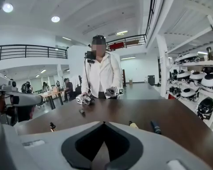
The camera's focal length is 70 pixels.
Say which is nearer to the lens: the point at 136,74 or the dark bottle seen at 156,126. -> The dark bottle seen at 156,126
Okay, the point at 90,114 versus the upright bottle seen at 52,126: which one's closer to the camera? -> The upright bottle seen at 52,126
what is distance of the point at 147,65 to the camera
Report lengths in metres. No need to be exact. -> Approximately 4.8 metres
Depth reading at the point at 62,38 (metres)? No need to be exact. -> Approximately 4.7 metres
